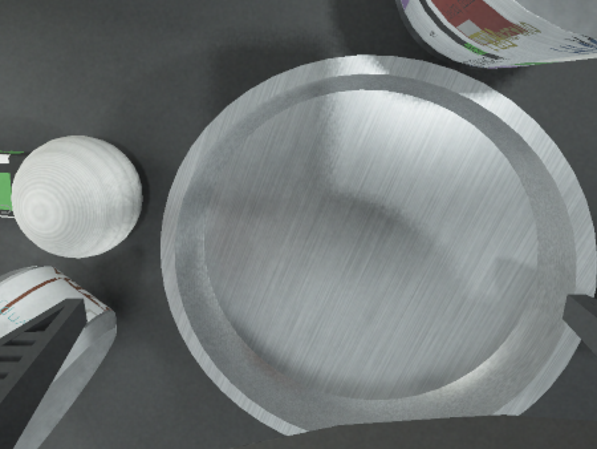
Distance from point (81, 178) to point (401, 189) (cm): 9.6
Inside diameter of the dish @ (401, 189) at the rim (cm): 11.5
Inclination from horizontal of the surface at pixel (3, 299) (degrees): 79
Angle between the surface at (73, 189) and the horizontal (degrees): 35
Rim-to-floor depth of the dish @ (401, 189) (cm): 1.6
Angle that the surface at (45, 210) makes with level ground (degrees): 7
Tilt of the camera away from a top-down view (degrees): 19
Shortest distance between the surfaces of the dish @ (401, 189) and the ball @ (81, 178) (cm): 1.0
